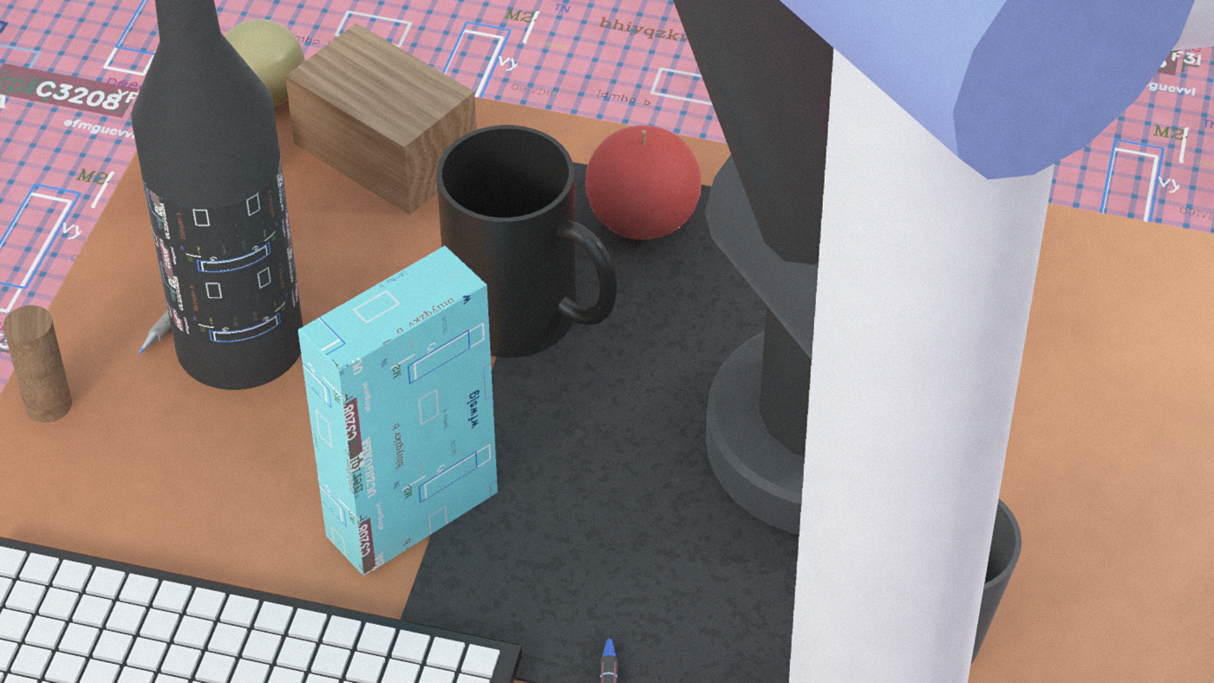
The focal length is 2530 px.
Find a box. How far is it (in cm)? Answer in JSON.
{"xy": [401, 408], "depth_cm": 130.7}
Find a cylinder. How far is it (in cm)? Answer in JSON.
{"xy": [37, 363], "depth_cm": 141.8}
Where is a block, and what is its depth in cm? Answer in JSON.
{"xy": [378, 115], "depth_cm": 154.1}
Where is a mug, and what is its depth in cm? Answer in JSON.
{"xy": [523, 245], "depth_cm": 141.6}
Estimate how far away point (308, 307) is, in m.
1.516
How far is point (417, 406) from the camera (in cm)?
131.5
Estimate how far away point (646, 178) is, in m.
1.501
